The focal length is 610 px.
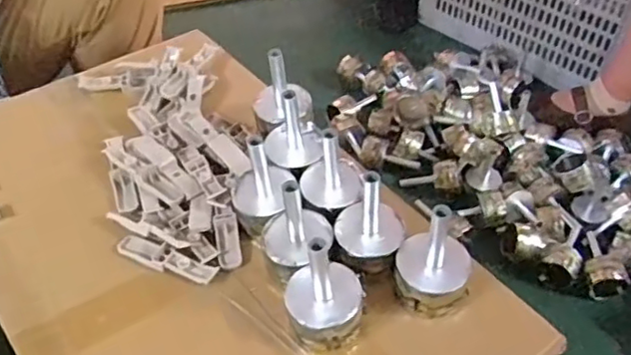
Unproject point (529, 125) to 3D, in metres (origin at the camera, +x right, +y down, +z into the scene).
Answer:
(0.423, -0.104, 1.186)

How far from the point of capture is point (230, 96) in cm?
71.9

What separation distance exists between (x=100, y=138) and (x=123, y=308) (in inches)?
9.00

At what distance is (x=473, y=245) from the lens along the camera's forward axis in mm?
1016

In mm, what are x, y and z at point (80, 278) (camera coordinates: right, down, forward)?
(-210, 91, 554)

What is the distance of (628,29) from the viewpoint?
1185 mm

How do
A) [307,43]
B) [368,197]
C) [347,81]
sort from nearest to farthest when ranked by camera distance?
[368,197]
[347,81]
[307,43]

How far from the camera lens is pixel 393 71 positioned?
4.287ft

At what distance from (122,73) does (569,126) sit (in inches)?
33.02

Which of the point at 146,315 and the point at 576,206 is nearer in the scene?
the point at 146,315

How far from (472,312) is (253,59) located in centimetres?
121.2

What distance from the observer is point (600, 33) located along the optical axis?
123.2 cm

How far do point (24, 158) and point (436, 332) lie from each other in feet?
1.508

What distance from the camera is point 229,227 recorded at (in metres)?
0.578

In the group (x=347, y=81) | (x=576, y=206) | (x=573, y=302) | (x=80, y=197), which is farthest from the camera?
(x=347, y=81)

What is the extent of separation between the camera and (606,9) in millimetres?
1202

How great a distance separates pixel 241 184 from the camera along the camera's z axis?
0.585m

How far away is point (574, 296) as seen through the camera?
92.9cm

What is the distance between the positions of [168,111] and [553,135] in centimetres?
77.4

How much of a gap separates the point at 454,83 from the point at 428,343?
85.1 cm

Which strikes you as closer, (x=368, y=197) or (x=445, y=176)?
(x=368, y=197)

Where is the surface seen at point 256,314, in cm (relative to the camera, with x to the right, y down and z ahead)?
(-5.1, 11.9, 52.9)
